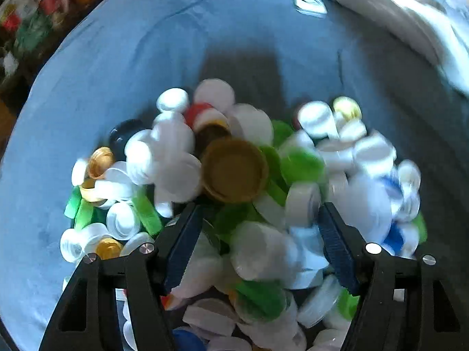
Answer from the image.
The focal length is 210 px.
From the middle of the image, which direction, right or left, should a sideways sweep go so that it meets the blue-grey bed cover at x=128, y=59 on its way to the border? left
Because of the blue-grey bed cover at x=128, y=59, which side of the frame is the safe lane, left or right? right
